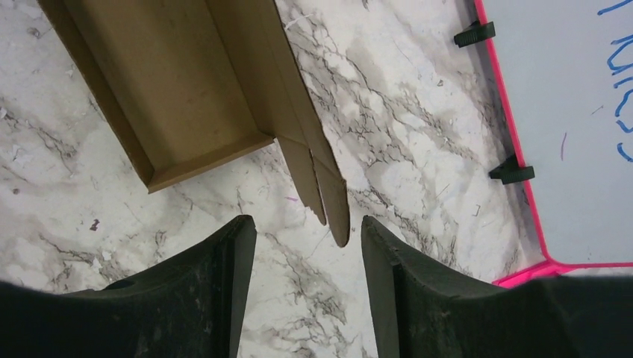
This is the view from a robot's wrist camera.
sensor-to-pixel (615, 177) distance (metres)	0.31
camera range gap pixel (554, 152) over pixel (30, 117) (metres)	0.10
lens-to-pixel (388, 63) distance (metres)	0.30
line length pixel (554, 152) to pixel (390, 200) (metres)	0.17
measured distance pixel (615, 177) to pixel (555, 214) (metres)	0.06
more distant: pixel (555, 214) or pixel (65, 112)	pixel (555, 214)
